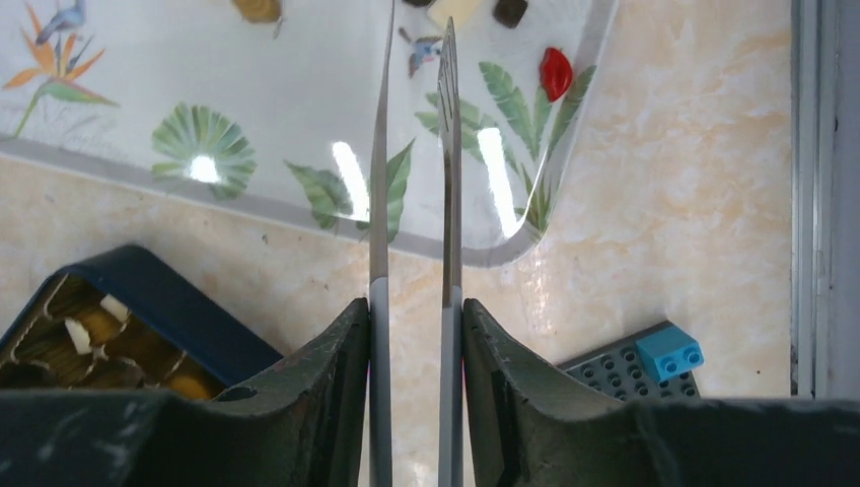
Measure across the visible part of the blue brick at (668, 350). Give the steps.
Actual size ≈ 3.3 cm
Edge pixels: (660, 331), (679, 373)
Size in the image = √((679 - 660)² + (373 - 331)²) = 46 px
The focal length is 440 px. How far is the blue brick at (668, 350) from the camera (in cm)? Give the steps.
Distance from the camera = focal length · actual size / size in the image = 440 · 3.3 / 46 = 31.6 cm
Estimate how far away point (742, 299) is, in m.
0.328
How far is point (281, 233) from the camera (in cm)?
31.9
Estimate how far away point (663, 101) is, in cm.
29.5
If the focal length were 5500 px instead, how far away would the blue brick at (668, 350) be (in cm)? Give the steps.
Distance from the camera = focal length · actual size / size in the image = 5500 · 3.3 / 46 = 394.6 cm
